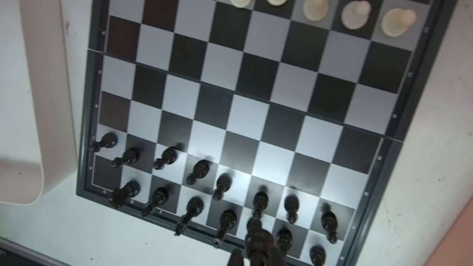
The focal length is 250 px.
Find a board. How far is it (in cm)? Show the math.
Position in the image: (248, 80)
Opposite edges: (92, 10), (413, 112)
Apparent size = √((413 − 92)² + (112 − 10)²) = 337 px
Physical size ≈ 24.6 cm
Distance = focal length × physical size ÷ apparent size = 250 × 24.6 ÷ 337 = 18.2 cm
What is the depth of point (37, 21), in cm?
19.7
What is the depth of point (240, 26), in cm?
17.8
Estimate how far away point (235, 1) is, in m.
0.169
